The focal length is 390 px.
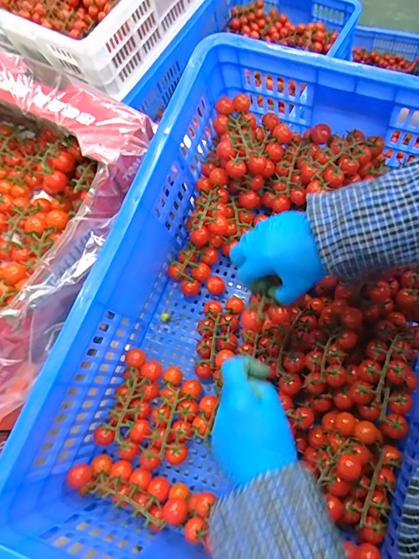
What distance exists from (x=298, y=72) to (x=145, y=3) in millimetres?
708

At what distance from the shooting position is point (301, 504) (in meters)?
0.276

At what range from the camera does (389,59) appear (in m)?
1.660

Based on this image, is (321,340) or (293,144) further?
(293,144)

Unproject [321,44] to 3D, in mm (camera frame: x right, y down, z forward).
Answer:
(332, -676, 1089)

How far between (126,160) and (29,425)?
303 mm

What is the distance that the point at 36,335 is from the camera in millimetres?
499

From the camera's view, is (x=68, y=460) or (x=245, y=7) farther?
(x=245, y=7)

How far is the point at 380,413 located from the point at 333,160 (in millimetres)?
319

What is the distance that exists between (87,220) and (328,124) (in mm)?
346

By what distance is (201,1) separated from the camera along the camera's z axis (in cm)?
115.7

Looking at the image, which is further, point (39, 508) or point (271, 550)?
point (39, 508)

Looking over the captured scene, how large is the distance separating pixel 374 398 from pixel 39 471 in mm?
371

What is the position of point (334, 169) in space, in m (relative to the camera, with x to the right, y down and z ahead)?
(0.166, -0.143, 0.487)

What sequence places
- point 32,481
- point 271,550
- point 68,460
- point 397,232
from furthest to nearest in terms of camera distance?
point 68,460 > point 32,481 > point 397,232 > point 271,550

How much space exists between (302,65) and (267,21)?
2.854ft

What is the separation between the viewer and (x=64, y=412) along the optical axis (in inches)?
17.80

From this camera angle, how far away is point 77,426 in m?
0.491

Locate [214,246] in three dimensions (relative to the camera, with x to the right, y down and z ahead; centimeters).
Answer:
(1.4, -4.7, 56.7)

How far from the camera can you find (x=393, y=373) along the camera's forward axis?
0.407 meters

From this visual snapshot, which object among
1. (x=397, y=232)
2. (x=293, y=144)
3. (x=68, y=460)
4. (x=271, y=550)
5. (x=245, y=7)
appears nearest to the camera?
(x=271, y=550)

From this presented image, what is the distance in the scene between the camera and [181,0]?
1.112 metres

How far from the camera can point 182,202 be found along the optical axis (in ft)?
1.823
